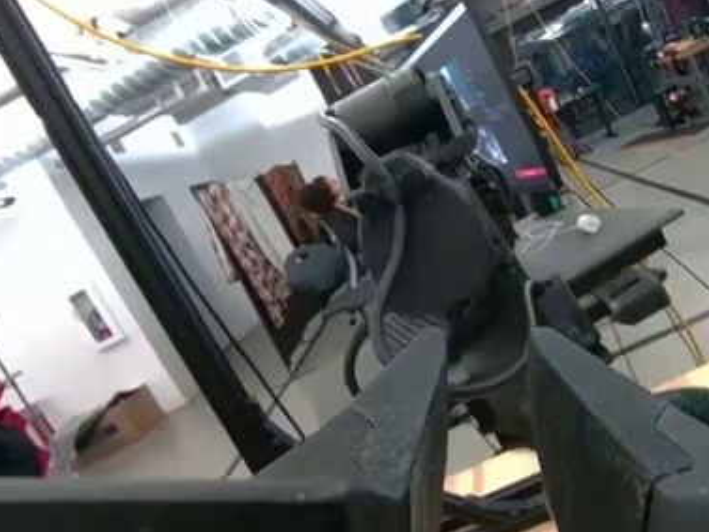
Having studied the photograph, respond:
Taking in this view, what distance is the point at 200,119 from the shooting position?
18.154ft

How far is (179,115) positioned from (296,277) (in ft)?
8.451

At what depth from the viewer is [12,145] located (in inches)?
196.14

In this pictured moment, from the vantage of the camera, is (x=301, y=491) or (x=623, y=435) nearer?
(x=301, y=491)

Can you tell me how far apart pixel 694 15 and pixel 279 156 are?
12.819 feet

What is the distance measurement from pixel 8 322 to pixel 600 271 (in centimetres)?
535.8

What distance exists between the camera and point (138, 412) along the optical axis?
209.79 inches

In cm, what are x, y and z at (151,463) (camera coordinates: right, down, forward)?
(-145.8, 143.9, 470.0)

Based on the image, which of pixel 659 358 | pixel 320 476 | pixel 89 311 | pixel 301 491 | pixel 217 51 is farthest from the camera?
pixel 89 311

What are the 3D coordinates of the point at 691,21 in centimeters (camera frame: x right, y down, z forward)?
(295.4, -215.2, 491.7)

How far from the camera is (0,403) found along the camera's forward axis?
5.023m

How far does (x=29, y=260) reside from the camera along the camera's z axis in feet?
17.436

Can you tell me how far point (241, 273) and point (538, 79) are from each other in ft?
10.279

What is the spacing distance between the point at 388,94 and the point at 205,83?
5.473 m

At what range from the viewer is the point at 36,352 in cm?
534.5

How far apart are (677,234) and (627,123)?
2197 millimetres

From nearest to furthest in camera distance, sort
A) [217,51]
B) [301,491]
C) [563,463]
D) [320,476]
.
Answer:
[301,491] < [320,476] < [563,463] < [217,51]

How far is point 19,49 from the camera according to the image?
674 millimetres

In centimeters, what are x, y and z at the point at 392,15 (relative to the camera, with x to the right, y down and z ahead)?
(31.9, -207.4, 497.0)

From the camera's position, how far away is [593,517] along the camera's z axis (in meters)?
0.078

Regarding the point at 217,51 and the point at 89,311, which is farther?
the point at 89,311

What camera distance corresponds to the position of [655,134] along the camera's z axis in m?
5.578
